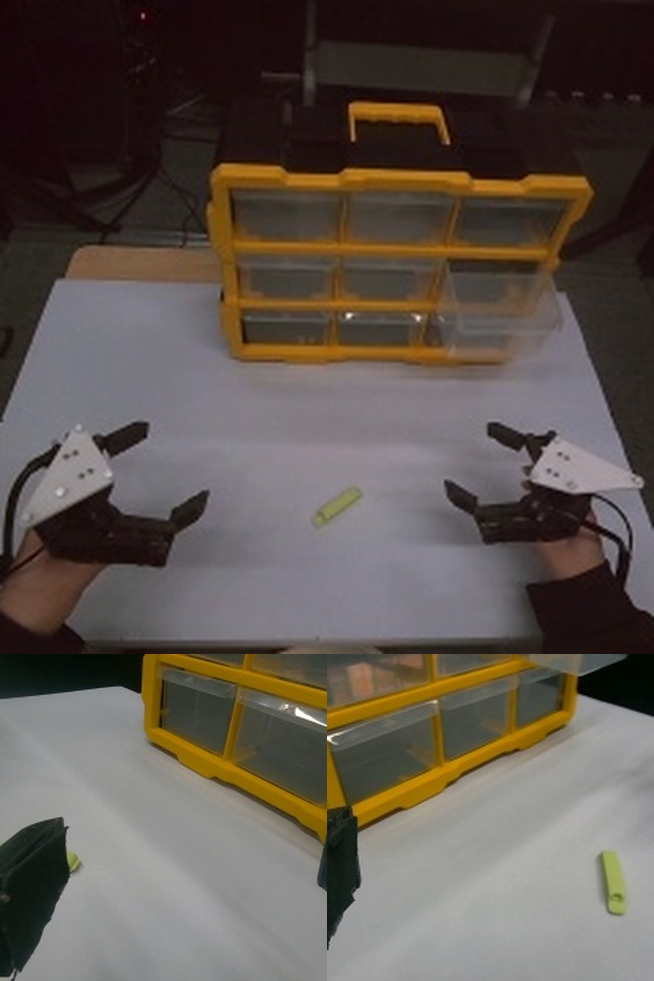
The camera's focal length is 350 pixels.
**How far is the strip located at (x=613, y=882) from me, looking through this camera (meters)?**
0.284

**How far is the spot at pixel (x=586, y=662) from me, looking through this camera (meters)?**
0.368

**How far is the spot at pixel (x=559, y=969) from me, looking through this camera (meters)?**
0.239

**How far is the spot at pixel (x=579, y=940) from me, looking through this camera (meters)?**
0.256

**How far is the spot at pixel (x=464, y=729) from me, looking through this camera (meters)?**
0.402

**How far is the spot at pixel (x=329, y=844) from me, looking through this camera (meters)?**
0.079

